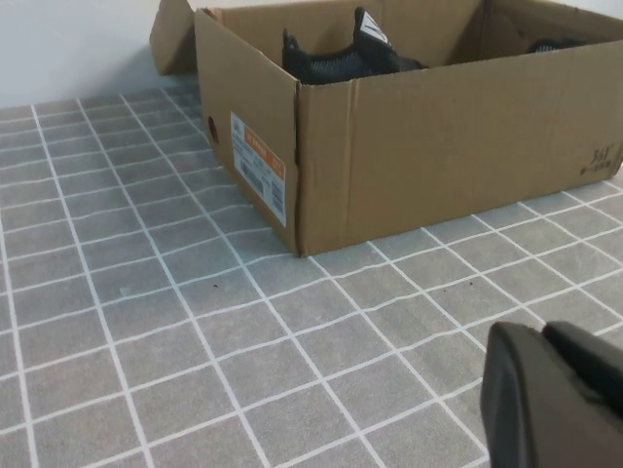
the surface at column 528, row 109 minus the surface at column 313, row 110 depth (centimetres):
8
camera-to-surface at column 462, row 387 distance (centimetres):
32
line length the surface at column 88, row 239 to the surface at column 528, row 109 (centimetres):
34
